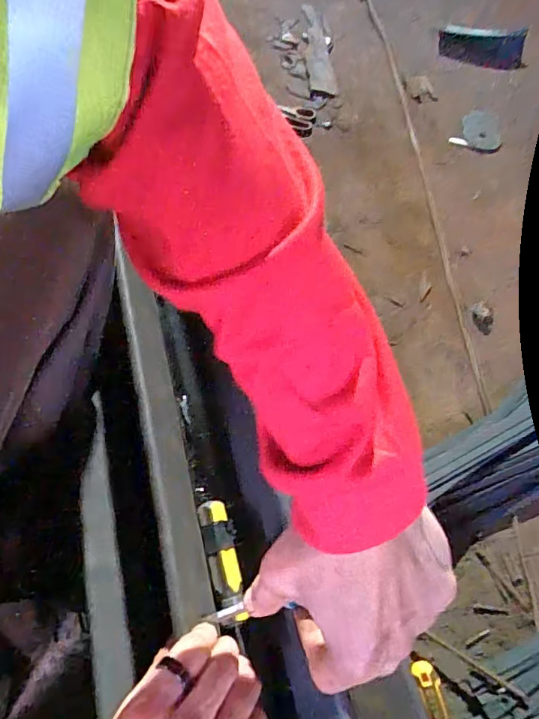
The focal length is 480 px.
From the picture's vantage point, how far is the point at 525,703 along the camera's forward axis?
53.7 centimetres

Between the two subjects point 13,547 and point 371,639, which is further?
point 13,547

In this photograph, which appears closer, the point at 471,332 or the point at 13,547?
the point at 13,547

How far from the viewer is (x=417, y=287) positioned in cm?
81.3

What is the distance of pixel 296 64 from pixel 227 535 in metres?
1.156

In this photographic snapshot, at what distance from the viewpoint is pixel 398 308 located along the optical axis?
800 mm

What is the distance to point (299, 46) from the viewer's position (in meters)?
1.148

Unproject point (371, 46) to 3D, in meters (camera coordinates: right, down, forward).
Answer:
(0.261, -0.805, 1.227)

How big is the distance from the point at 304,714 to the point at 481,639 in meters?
0.392

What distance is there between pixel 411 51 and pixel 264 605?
1.434m

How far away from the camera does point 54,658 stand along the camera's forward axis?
1.821ft

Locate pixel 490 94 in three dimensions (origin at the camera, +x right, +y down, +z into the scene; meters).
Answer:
(0.519, -0.622, 1.120)

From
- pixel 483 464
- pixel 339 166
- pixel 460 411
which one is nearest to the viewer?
pixel 483 464

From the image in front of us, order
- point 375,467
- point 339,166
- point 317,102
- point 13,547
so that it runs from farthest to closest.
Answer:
point 317,102
point 339,166
point 13,547
point 375,467

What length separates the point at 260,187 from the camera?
17.6 cm

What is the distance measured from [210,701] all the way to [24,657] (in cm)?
41.7

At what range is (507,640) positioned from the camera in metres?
0.579

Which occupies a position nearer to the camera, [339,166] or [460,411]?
[460,411]

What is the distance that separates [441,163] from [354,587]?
0.972 metres

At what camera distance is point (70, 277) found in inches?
13.11

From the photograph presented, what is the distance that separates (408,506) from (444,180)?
907 mm

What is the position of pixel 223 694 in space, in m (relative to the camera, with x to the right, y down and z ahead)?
(-0.024, 0.177, 0.252)

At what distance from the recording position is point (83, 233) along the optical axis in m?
0.315
